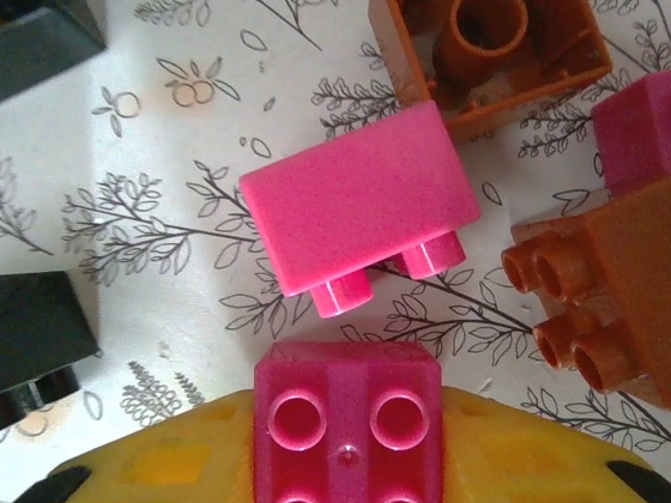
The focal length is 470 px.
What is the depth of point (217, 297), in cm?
9.9
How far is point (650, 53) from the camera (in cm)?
10.0
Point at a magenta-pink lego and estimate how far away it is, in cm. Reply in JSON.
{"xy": [349, 416], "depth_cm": 7.3}
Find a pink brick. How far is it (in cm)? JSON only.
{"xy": [657, 128], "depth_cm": 8.2}
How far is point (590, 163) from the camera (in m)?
0.099
